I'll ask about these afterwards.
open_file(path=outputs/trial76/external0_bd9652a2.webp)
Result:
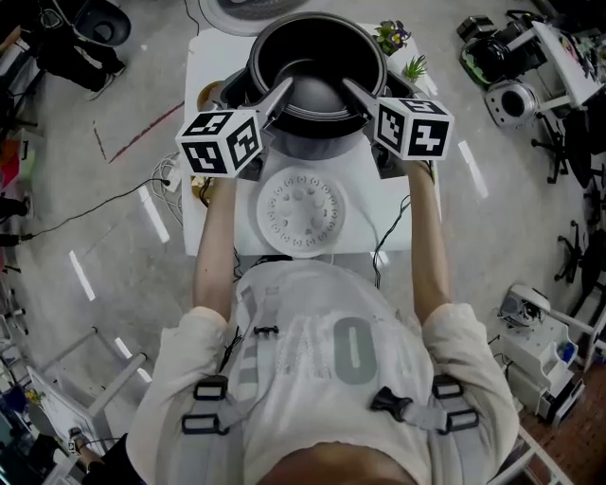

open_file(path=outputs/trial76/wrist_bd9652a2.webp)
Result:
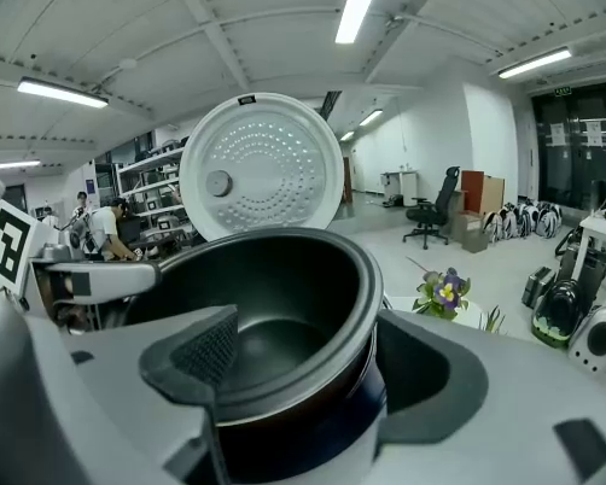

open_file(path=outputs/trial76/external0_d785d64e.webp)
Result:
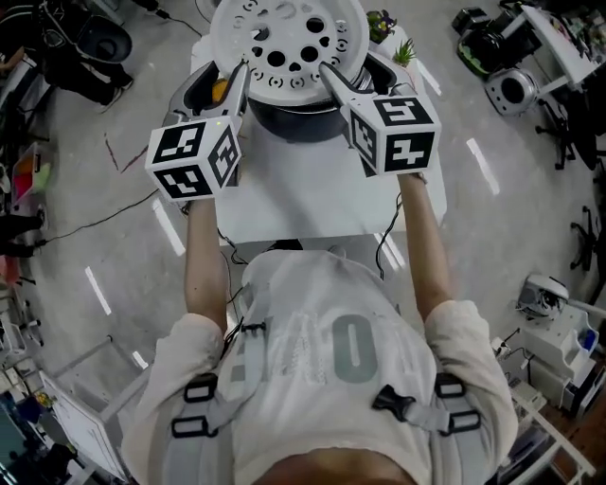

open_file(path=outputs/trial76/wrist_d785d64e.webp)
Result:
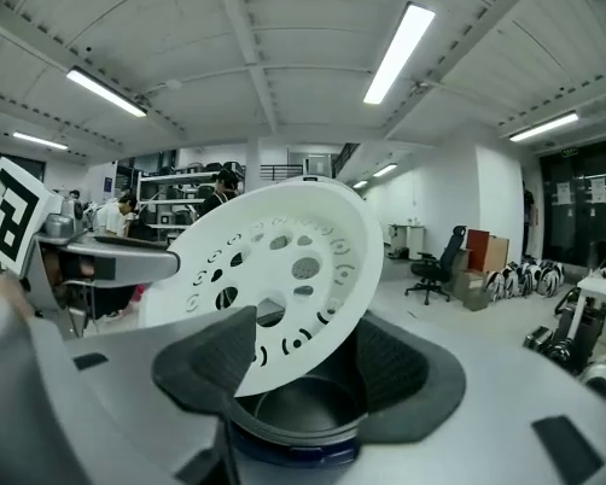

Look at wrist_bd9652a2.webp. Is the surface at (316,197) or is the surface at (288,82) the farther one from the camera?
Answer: surface at (288,82)
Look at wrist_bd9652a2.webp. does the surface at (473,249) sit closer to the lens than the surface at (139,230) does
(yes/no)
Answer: Yes
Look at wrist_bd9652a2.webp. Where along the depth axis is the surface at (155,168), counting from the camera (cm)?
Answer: 268
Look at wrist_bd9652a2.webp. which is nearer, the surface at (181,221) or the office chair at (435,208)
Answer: office chair at (435,208)
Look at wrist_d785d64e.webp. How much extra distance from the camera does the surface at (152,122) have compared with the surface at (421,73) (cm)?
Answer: 76
